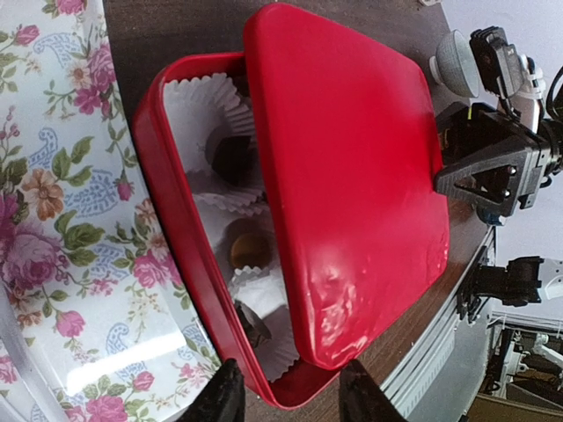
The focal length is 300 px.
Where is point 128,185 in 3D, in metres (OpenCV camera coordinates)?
(-0.080, -0.017, 0.132)

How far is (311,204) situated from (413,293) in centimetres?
11.1

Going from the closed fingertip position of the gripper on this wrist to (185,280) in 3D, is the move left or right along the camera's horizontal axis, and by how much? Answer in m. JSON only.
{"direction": "left", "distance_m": 0.055}

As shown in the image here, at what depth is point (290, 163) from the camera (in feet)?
0.386

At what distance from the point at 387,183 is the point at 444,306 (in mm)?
358

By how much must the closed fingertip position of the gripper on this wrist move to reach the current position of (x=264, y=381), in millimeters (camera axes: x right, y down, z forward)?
(-13, 26, 35)

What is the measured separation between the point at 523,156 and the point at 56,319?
308 mm

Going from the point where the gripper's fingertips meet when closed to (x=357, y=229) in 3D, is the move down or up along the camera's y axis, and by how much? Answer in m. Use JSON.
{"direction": "up", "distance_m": 0.048}

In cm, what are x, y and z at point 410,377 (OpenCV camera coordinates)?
(17.1, 22.4, 35.4)

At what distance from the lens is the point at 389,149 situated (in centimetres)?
16.7

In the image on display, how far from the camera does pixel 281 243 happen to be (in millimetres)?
119

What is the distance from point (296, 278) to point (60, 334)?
12.4cm

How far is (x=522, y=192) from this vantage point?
18.7 centimetres

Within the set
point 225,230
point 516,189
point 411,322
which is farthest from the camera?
point 411,322

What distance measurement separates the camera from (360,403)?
6.4cm

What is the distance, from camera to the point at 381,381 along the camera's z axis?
305mm

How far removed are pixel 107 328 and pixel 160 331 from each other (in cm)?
3.1

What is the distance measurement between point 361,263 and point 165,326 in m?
0.114

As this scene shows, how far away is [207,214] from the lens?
0.153m

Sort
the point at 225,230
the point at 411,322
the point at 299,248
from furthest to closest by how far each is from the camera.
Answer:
the point at 411,322 > the point at 225,230 > the point at 299,248

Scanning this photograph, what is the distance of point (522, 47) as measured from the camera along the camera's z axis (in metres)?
0.433

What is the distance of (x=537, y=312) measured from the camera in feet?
1.870

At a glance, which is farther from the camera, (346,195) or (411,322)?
(411,322)

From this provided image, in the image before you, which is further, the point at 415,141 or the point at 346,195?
the point at 415,141

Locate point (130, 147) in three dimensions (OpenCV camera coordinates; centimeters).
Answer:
(-7.6, -3.5, 12.6)

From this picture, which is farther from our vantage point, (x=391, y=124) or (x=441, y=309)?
(x=441, y=309)

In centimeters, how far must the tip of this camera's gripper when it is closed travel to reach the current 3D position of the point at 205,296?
5.6
